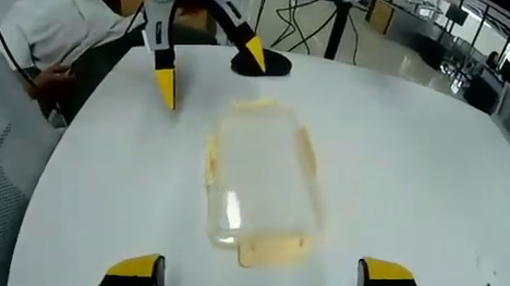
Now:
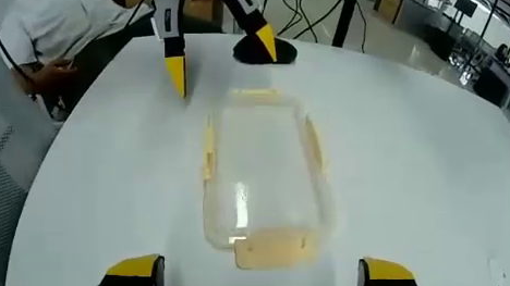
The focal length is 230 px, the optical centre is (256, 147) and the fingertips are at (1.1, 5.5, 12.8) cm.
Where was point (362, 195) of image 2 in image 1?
[355, 198]
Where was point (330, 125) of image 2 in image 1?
[324, 132]
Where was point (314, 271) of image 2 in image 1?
[312, 267]
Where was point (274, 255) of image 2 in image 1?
[274, 253]
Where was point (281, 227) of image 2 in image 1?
[279, 228]
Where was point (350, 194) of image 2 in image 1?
[343, 197]
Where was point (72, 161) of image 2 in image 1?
[74, 167]
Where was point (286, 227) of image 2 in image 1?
[284, 228]
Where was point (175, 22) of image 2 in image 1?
[166, 34]
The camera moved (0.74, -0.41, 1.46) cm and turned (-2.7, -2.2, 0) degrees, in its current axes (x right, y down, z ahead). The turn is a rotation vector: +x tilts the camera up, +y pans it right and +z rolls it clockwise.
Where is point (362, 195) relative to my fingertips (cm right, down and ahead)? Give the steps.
Match in image 1: (355, 198)
Lens distortion: too large to triangulate
Depth by eye ≈ 21.2 cm
Right of the camera ≈ 10.7 cm
Down from the camera ≈ 4.8 cm
From the fingertips = (right, down, depth) - fingertips = (10.7, 4.8, 21.2) - (1.1, 5.5, 12.8) = (9.6, -0.7, 8.4) cm
If I closed now, would that point be between the fingertips? no
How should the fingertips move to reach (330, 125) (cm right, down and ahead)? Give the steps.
Match in image 1: (324, 132)
Lens distortion: small
With the camera's turn undone = (324, 132) rotated by (2.7, 2.2, 0) degrees = (334, 121)
Shift in x = 334 - 330 = 4 px, too small to triangulate
Depth by eye ≈ 27.1 cm
Right of the camera ≈ 9.1 cm
Down from the camera ≈ -2.7 cm
From the fingertips = (right, down, depth) - fingertips = (9.1, -2.7, 27.1) - (1.1, 5.5, 12.8) = (8.0, -8.2, 14.3) cm
If I closed now, would that point be between the fingertips? no
